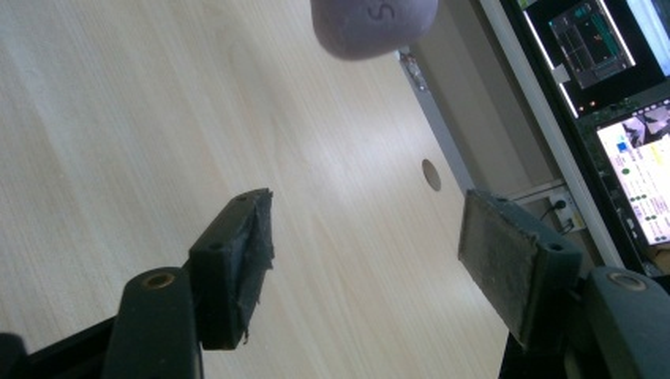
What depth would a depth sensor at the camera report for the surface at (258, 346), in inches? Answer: around 8.0 inches
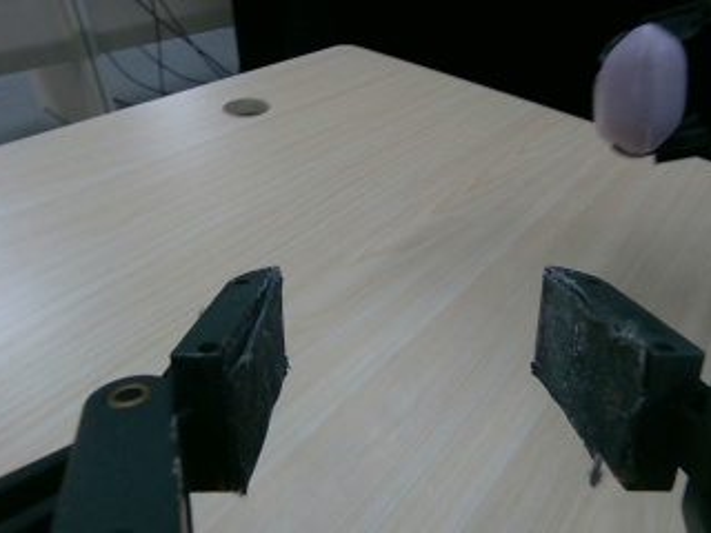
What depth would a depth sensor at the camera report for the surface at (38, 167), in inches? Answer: around 16.7 inches
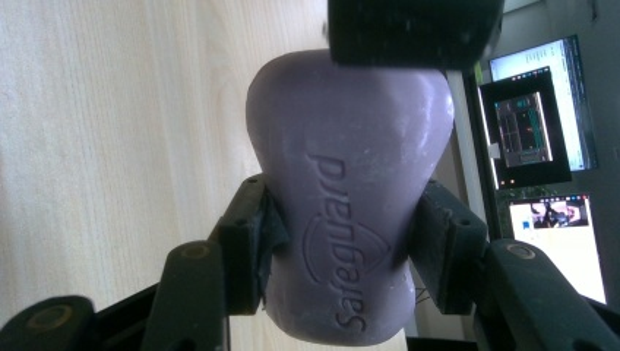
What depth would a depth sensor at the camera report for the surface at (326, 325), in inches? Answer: around 3.4 inches
